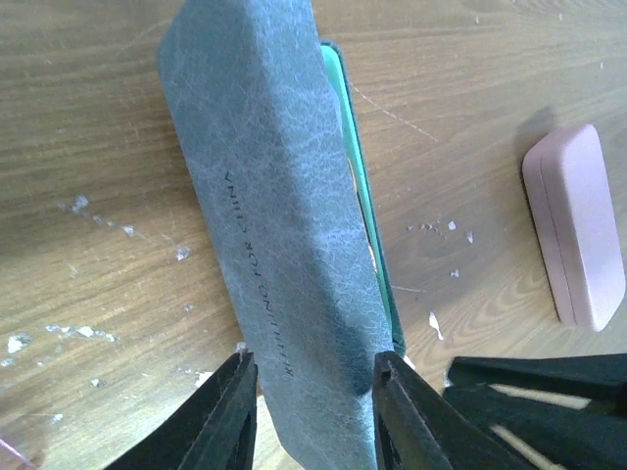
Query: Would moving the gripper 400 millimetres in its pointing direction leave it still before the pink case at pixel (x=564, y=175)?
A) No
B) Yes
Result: A)
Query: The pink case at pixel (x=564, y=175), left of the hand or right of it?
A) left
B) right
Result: B)
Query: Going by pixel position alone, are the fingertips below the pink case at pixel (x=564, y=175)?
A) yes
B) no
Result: A)
